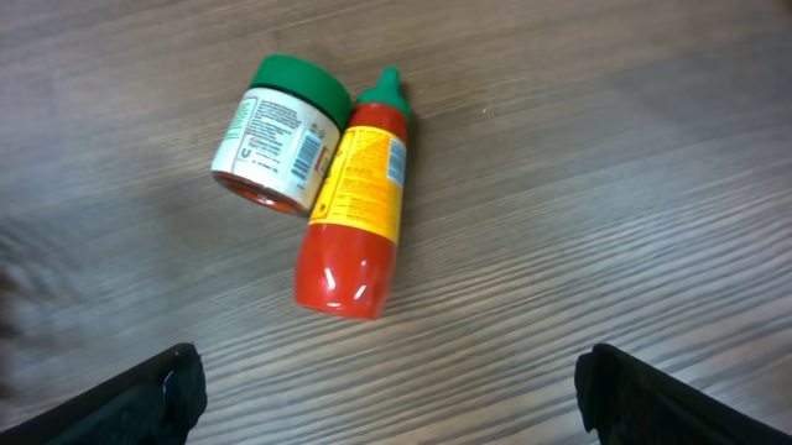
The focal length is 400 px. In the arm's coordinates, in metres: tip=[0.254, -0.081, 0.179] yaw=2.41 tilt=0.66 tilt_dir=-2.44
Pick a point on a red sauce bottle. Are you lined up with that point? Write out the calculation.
Red sauce bottle: at (348, 252)
Going straight down, the gripper lands at: (365, 324)
Gap right in the picture ~ -0.013 m
Gap up in the picture ~ 0.043 m
Picture right, in the arm's axes = (cos(yaw), sin(yaw)) = (cos(2.41), sin(2.41)) = (-0.744, 0.668)
Picture up, in the arm's axes = (-sin(yaw), cos(yaw)) = (-0.668, -0.744)
Move = gap right * picture right + gap up * picture up = -0.013 * (-0.744, 0.668) + 0.043 * (-0.668, -0.744) = (-0.019, -0.041) m
Goal = tip + move = (0.254, -0.081) + (-0.019, -0.041) = (0.235, -0.122) m
Length of the move = sqrt((-0.019)**2 + (-0.041)**2) = 0.045 m
Lined up (within 0.02 m)? 0.045 >= 0.02, so no
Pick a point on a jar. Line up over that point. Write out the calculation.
Jar: at (276, 152)
Going straight down, the gripper lands at: (365, 324)
Gap right in the picture ~ -0.056 m
Gap up in the picture ~ 0.099 m
Picture right, in the arm's axes = (cos(yaw), sin(yaw)) = (cos(2.41), sin(2.41)) = (-0.744, 0.668)
Picture up, in the arm's axes = (-sin(yaw), cos(yaw)) = (-0.668, -0.744)
Move = gap right * picture right + gap up * picture up = -0.056 * (-0.744, 0.668) + 0.099 * (-0.668, -0.744) = (-0.024, -0.111) m
Goal = tip + move = (0.254, -0.081) + (-0.024, -0.111) = (0.230, -0.192) m
Length of the move = sqrt((-0.024)**2 + (-0.111)**2) = 0.114 m
Lined up already (within 0.02 m)? 0.114 >= 0.02, so no
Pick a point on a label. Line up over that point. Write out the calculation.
Label: at (359, 203)
Going straight down, the gripper lands at: (365, 324)
Gap right in the picture ~ -0.008 m
Gap up in the picture ~ 0.073 m
Picture right, in the arm's axes = (cos(yaw), sin(yaw)) = (cos(2.41), sin(2.41)) = (-0.744, 0.668)
Picture up, in the arm's axes = (-sin(yaw), cos(yaw)) = (-0.668, -0.744)
Move = gap right * picture right + gap up * picture up = -0.008 * (-0.744, 0.668) + 0.073 * (-0.668, -0.744) = (-0.043, -0.060) m
Goal = tip + move = (0.254, -0.081) + (-0.043, -0.060) = (0.211, -0.141) m
Length of the move = sqrt((-0.043)**2 + (-0.060)**2) = 0.074 m
Lined up already (within 0.02 m)? 0.074 >= 0.02, so no
